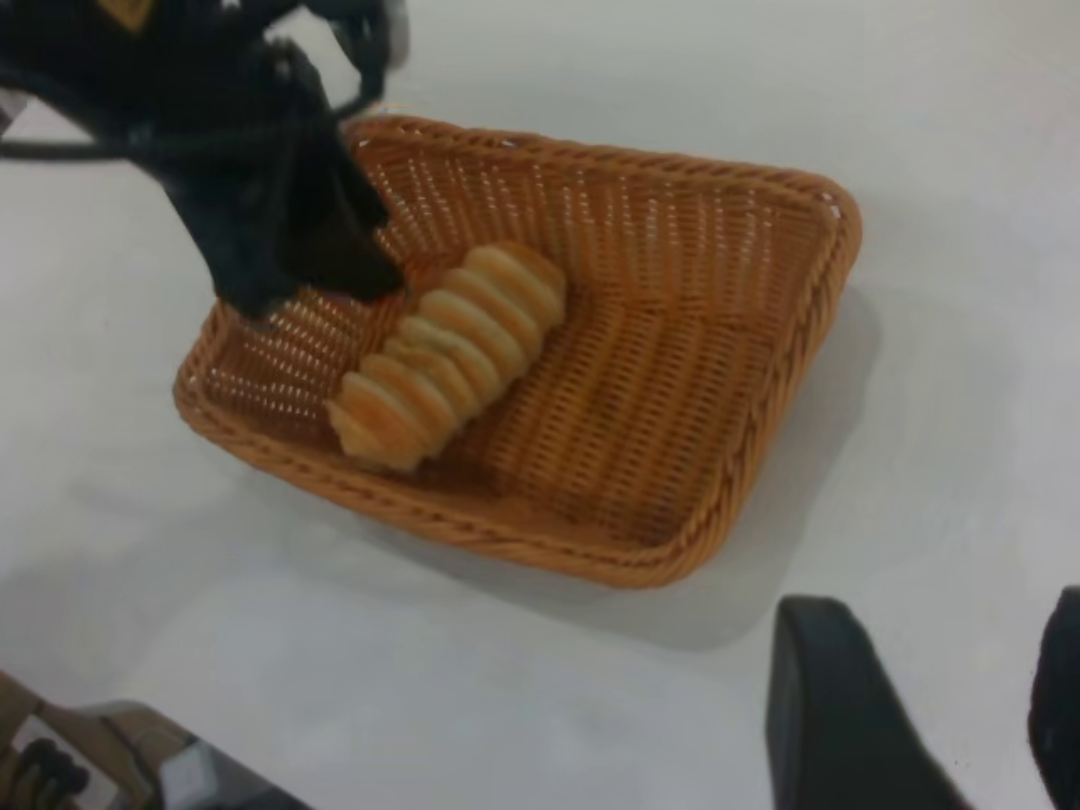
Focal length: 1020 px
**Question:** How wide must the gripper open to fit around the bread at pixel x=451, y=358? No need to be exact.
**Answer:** 0.06 m

